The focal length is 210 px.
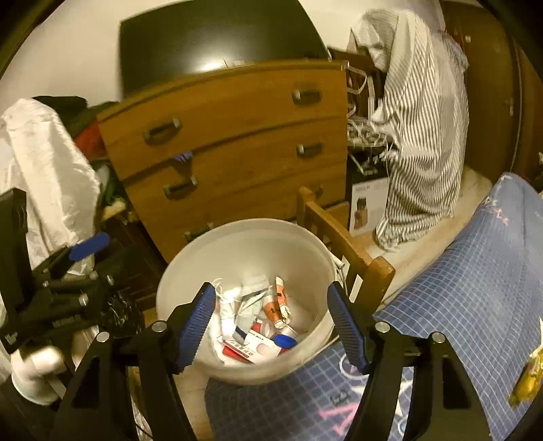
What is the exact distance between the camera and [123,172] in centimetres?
43.6

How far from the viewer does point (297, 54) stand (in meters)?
0.59

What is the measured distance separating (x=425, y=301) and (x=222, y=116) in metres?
0.57

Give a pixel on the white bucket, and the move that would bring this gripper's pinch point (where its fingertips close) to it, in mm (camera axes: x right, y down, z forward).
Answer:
(244, 238), offset (-45, -27, 212)

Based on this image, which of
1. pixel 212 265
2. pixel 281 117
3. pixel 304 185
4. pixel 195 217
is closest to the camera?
pixel 212 265

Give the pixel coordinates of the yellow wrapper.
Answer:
[528, 376]

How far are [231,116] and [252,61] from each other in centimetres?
31.0

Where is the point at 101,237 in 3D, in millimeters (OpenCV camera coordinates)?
(-188, 6, 176)

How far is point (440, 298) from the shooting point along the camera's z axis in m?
0.20

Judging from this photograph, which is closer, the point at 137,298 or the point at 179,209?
the point at 179,209

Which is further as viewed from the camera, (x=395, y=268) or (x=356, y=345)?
(x=395, y=268)

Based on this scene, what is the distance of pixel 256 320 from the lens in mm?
344

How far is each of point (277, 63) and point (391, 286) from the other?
0.90 metres

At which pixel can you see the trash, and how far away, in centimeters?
(257, 326), 34.0 centimeters

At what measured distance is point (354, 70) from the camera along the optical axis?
2.077ft

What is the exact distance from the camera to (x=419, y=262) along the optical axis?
795mm

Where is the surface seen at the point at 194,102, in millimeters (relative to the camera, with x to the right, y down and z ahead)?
(-186, -317, 416)

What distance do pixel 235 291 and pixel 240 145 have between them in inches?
15.14

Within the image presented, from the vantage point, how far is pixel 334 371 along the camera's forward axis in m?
0.17

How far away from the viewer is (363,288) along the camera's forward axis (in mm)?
250
